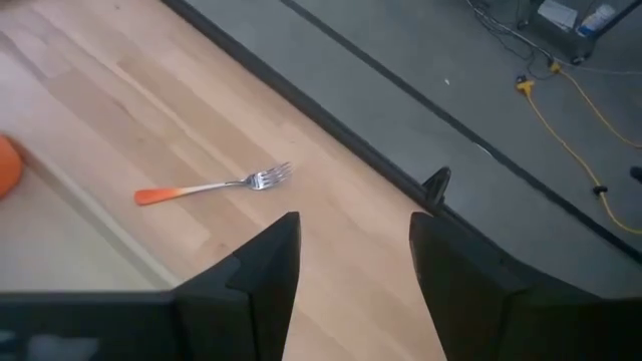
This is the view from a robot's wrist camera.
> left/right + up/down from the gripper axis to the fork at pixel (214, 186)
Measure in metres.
Left by 0.154 m, then down by 0.109 m.
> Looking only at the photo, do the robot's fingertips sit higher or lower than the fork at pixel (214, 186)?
Lower.
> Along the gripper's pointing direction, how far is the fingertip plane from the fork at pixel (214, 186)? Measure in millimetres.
About 313 mm.
